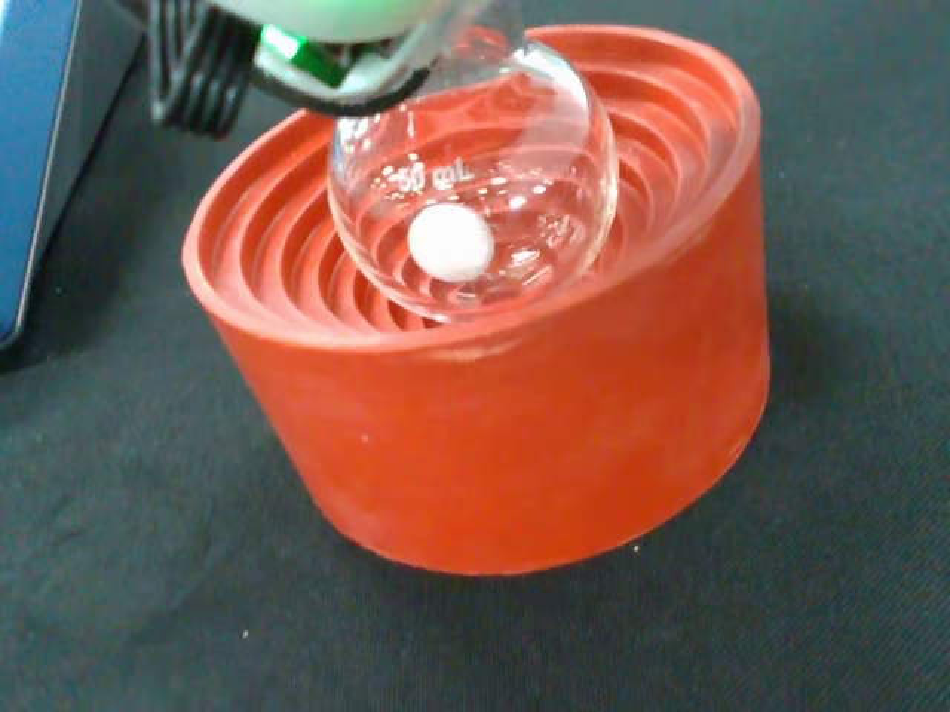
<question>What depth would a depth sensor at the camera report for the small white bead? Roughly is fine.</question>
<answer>approximately 0.14 m</answer>
